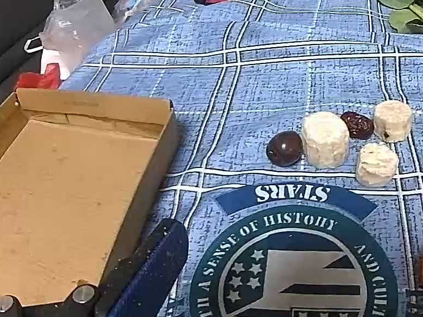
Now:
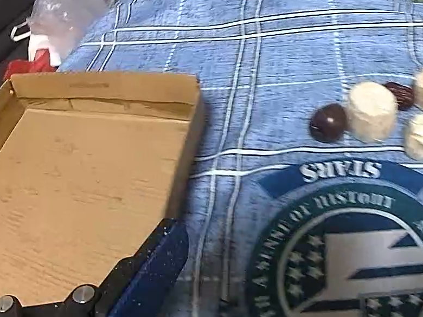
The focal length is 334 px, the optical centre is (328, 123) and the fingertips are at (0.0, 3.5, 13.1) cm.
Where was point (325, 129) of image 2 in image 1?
[279, 154]
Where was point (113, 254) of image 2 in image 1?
[89, 252]
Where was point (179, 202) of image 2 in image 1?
[146, 211]
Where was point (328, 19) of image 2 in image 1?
[303, 50]
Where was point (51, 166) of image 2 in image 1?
[45, 171]
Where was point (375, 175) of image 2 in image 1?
[323, 199]
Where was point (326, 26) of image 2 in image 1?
[300, 57]
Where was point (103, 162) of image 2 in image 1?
[89, 171]
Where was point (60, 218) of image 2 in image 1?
[49, 217]
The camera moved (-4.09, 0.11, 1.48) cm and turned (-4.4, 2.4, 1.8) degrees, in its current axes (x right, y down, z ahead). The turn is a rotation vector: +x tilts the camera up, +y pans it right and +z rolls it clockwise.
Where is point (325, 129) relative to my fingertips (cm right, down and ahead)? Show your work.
Match in image 1: (279, 154)
Lens distortion: small
Without the rotation = (279, 154) rotated by (4.4, -2.4, -1.8) degrees = (265, 130)
Shift in x = 265 − 325 = -60 px
Pixels from centre = 265 − 328 = -63 px
Depth = (focal length × move right − pixels from centre × move ahead) / shift = (334 × (-4.09) − (-63) × 1.48) / (-60) = (-1366.06 − (-93.24)) / (-60) = -1272.82 / (-60) = 21.2 cm
Right of the camera = (x − centre x) × depth / focal length = (325 − 328) × 21.2 / 334 = -0.2 cm
Down from the camera = (y − centre y) × depth / focal length = (129 − 123) × 21.2 / 334 = 0.4 cm
From the fingertips = (right, down, depth) − fingertips = (-0.2, 0.4, 21.2) − (0.0, 3.5, 13.1) = (-0.2, -3.1, 8.1) cm
Between the fingers? no
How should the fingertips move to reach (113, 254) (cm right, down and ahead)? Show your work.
Match in image 1: (89, 252)
Lens distortion: too large to triangulate
Estimated depth ≈ 14.9 cm
Right of the camera ≈ -12.2 cm
Down from the camera ≈ 7.4 cm
From the fingertips = (right, down, depth) − fingertips = (-12.2, 7.4, 14.9) − (0.0, 3.5, 13.1) = (-12.2, 3.9, 1.8) cm
Between the fingers? no
